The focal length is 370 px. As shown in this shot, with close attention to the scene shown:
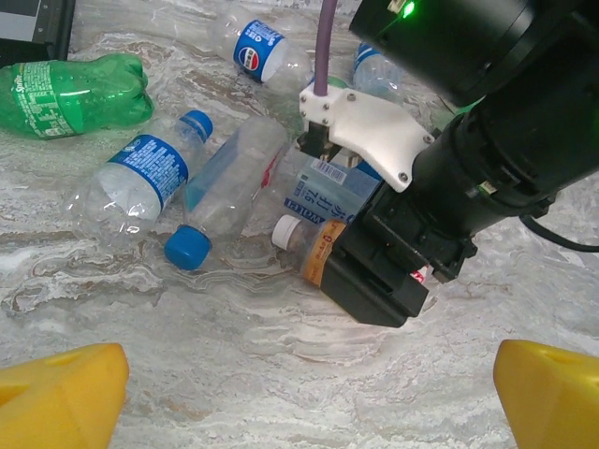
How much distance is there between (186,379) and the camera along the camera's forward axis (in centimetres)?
26.0

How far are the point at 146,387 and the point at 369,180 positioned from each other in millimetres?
247

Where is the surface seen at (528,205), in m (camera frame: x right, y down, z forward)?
(0.108, -0.010, 0.175)

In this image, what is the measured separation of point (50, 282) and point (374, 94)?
1.231 feet

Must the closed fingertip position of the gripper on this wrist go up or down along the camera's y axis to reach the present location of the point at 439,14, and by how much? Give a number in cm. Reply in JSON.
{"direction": "up", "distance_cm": 10.9}

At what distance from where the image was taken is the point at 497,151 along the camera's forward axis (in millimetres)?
161

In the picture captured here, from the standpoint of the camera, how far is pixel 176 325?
27.8 centimetres

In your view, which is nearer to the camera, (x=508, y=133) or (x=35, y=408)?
(x=35, y=408)

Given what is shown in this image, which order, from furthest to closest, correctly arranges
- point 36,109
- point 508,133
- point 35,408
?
point 36,109
point 508,133
point 35,408

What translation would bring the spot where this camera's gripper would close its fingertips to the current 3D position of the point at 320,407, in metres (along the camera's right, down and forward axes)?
(0.011, 0.103, 0.183)

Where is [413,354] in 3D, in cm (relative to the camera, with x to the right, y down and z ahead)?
(9.6, 11.4, 32.1)

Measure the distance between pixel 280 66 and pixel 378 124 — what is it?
0.854 feet

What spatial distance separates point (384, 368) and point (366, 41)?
0.255 metres

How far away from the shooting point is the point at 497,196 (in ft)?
0.570

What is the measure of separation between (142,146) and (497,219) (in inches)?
10.05

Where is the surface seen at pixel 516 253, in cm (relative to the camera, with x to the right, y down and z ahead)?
(25.0, 3.3, 42.9)

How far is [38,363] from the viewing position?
0.257 feet

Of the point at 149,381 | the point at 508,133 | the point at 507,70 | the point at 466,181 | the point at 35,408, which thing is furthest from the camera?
the point at 149,381

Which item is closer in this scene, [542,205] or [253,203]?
[542,205]

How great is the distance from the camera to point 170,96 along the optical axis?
0.405 metres

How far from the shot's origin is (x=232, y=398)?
0.859ft

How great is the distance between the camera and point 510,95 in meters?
0.152

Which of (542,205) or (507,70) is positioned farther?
(542,205)

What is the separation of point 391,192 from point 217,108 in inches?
11.11

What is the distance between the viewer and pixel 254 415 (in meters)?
0.260

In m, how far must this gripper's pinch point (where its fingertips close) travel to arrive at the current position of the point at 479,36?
0.123

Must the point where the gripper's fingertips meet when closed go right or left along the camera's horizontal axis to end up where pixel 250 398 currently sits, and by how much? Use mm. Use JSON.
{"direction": "left", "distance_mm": 40}
